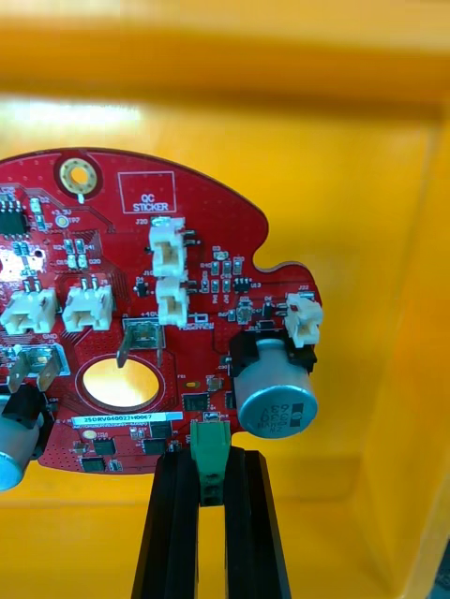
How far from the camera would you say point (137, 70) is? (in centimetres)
about 15.5 cm
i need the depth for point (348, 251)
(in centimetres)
about 20.6 cm
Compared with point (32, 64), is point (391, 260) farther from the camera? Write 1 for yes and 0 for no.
1
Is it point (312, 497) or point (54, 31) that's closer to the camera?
point (54, 31)
